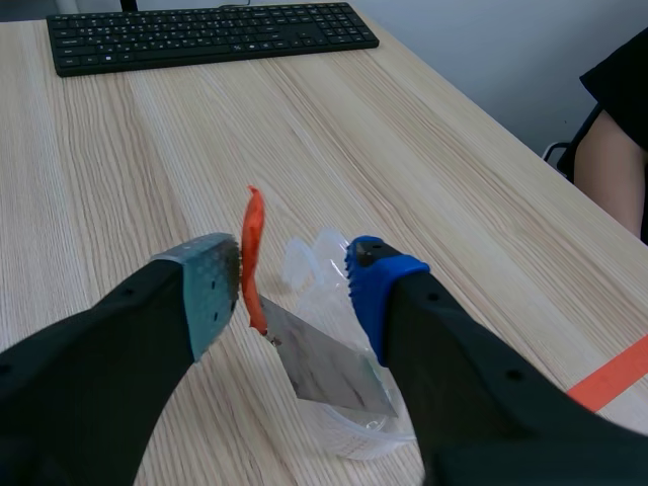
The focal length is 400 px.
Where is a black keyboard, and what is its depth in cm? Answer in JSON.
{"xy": [129, 41], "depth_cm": 47.6}
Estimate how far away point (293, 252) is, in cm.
32.4
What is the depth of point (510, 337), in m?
0.31
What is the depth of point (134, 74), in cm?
46.0
